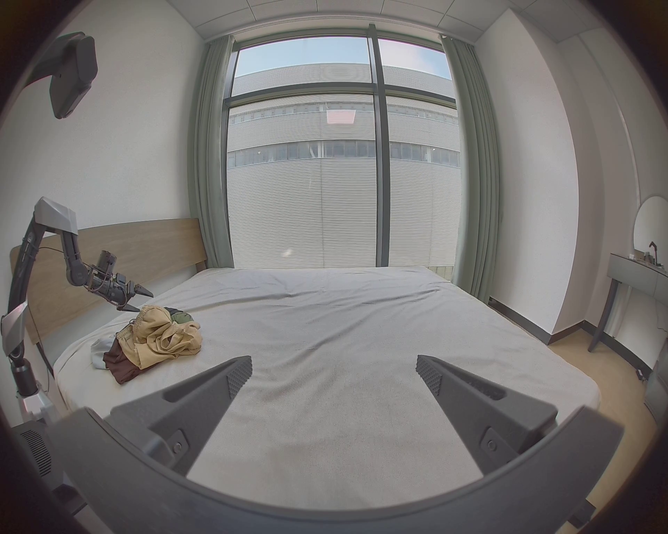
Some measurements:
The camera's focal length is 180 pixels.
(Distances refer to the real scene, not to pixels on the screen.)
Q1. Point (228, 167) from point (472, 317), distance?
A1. 2.095 m

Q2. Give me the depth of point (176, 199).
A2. 1.175 m

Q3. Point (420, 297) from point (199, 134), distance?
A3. 2.122 m

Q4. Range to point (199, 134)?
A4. 1.137 m

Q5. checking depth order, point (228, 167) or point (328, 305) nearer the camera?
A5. Point (328, 305)

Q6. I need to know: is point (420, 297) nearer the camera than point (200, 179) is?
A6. Yes

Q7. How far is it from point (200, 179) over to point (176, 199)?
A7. 0.267 m

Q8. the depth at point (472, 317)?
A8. 0.639 m

